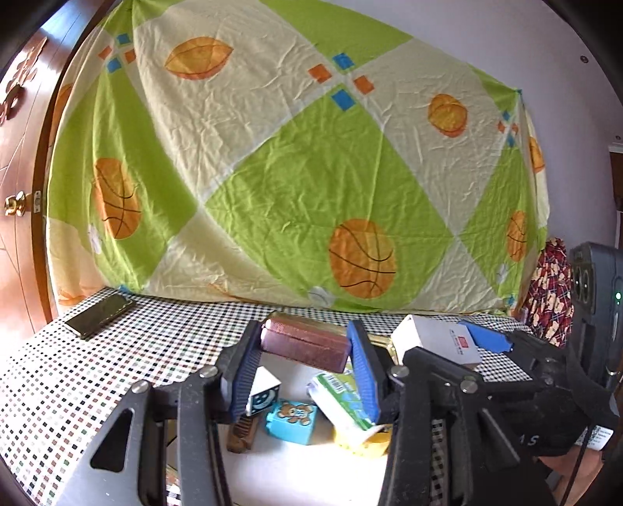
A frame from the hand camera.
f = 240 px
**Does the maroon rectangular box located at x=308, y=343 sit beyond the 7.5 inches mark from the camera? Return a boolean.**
False

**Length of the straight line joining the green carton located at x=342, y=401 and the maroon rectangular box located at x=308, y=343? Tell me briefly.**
Estimated: 4.5 inches.

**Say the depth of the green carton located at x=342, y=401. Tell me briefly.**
6.9 inches or so.

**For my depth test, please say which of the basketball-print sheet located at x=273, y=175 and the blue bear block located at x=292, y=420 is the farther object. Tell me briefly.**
The basketball-print sheet is further.

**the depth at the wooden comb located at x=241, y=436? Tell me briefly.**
6.6 inches, roughly.

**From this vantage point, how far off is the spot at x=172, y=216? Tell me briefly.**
I'd say 15.5 inches.

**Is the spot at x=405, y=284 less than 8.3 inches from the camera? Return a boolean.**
False

